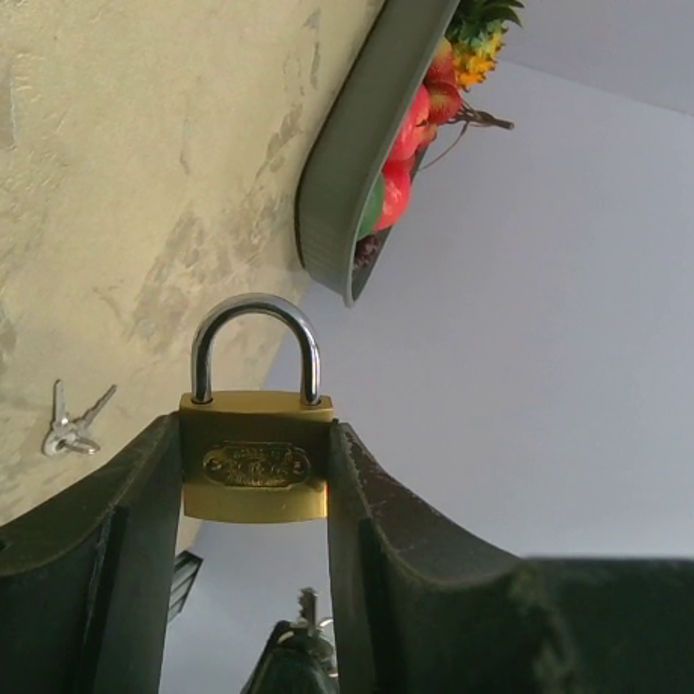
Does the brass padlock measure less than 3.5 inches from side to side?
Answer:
yes
